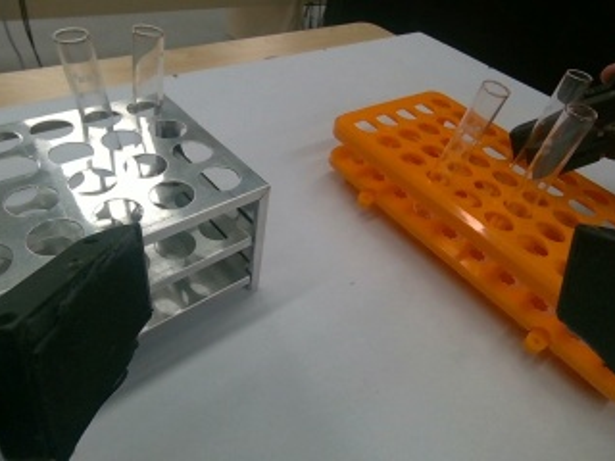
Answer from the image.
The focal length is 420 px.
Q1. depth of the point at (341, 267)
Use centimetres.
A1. 26.2 centimetres

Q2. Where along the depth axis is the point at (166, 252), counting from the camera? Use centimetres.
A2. 19.0 centimetres

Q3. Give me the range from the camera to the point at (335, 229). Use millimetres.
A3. 286 millimetres

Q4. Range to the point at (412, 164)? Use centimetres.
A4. 28.1 centimetres

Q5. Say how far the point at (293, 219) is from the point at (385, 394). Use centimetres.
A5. 12.9 centimetres

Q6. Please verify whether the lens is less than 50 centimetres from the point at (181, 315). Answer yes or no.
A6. yes

